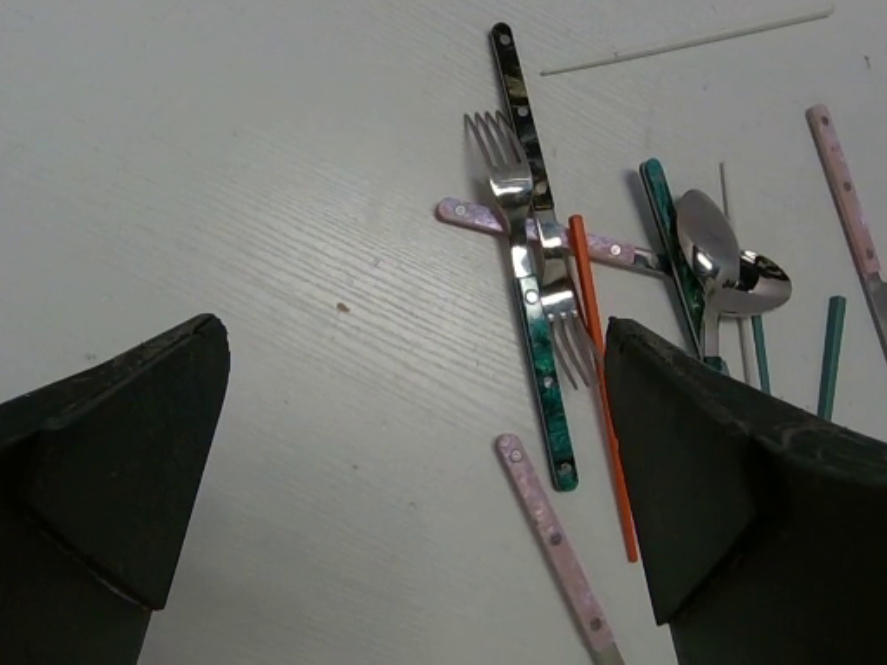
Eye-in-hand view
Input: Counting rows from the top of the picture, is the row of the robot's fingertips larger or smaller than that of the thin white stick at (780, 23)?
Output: larger
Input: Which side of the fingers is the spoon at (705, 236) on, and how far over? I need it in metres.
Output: 0.157 right
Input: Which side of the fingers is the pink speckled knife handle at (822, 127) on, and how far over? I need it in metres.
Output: 0.256 right
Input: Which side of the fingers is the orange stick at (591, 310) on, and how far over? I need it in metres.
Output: 0.088 right
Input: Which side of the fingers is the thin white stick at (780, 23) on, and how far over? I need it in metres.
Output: 0.236 right
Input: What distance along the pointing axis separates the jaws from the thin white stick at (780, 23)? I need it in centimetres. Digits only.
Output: 33.2
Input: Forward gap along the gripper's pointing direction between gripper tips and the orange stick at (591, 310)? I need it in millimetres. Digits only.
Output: 130
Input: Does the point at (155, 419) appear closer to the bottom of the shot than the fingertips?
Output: yes
